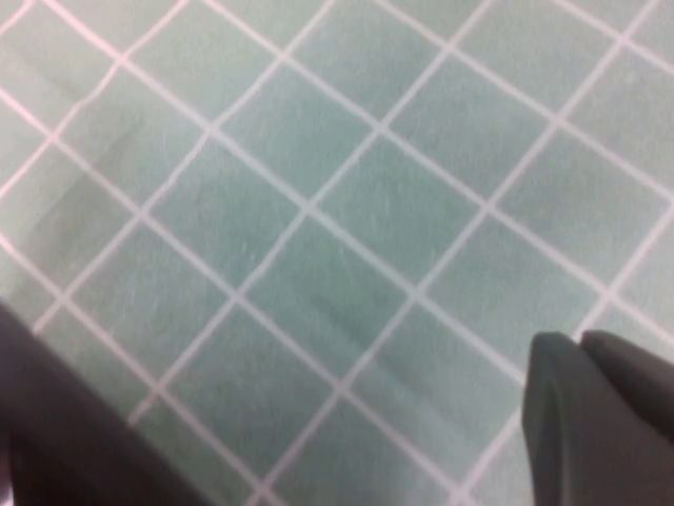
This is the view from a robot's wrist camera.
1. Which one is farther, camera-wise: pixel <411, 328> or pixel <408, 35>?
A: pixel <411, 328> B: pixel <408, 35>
B
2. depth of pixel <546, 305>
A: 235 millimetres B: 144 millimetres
A
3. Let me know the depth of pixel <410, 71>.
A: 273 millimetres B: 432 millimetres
A
